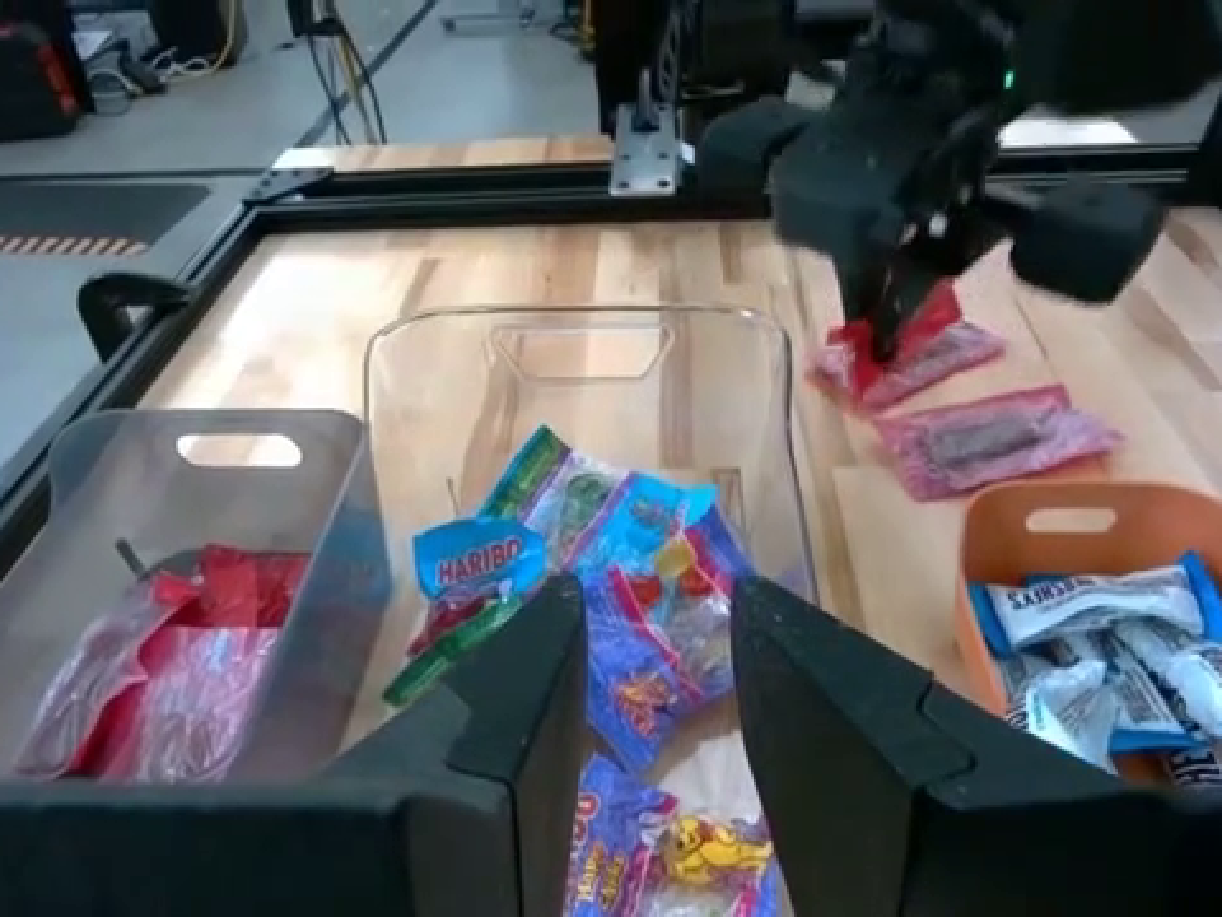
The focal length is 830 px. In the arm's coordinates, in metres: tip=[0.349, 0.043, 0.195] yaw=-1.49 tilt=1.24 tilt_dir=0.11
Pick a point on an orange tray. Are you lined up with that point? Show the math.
Orange tray: pixel (1101, 526)
Going straight down, the gripper lands: below the picture
Offset right in the picture ~ 0.182 m
Offset up in the picture ~ 0.165 m
Picture right, in the arm's axes = (cos(yaw), sin(yaw)) = (cos(-1.49), sin(-1.49)) = (0.081, -0.997)
Picture up, in the arm's axes = (-sin(yaw), cos(yaw)) = (0.997, 0.081)
Move = offset right * picture right + offset up * picture up = 0.182 * (0.081, -0.997) + 0.165 * (0.997, 0.081) = (0.179, -0.168) m
Goal = tip + move = (0.349, 0.043) + (0.179, -0.168) = (0.528, -0.125) m
Length of the move = sqrt(0.179**2 + (-0.168)**2) = 0.245 m
Lined up (within 0.02 m)? 0.245 >= 0.02, so no
